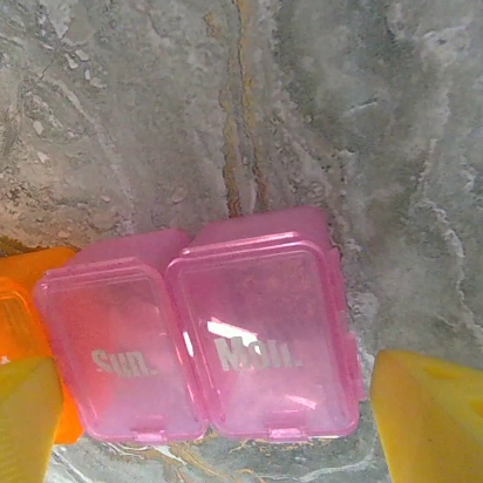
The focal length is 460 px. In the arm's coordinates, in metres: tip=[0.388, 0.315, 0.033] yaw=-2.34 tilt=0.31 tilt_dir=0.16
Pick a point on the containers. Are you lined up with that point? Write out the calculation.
Containers: pixel (198, 335)
Spot straight below the gripper: (215, 375)
Gap right in the image ≈ 0.000 m
Gap up in the image ≈ 0.013 m
Image right, in the arm's axes = (cos(yaw), sin(yaw)) = (cos(-2.34), sin(-2.34)) = (-0.696, -0.718)
Image up, in the arm's axes = (-sin(yaw), cos(yaw)) = (0.718, -0.696)
Move = gap right · image right + gap up · image up = 0.000 · (-0.696, -0.718) + 0.013 · (0.718, -0.696) = (0.009, -0.009) m
New position = tip + move = (0.388, 0.315) + (0.009, -0.009) = (0.397, 0.306) m
Length of the move = √(0.009² + (-0.009)²) = 0.013 m
Lined up (within 0.02 m)? 0.013 < 0.02, so yes
